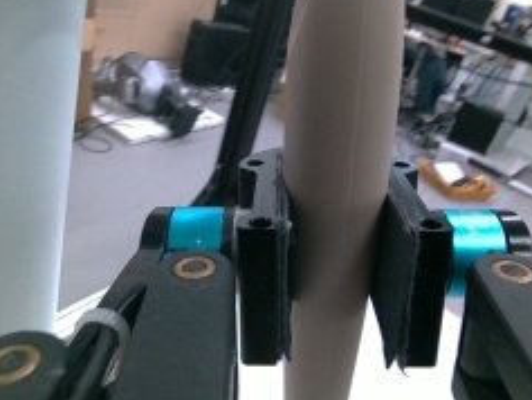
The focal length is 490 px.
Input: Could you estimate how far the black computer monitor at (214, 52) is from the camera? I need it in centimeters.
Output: 325.7 cm
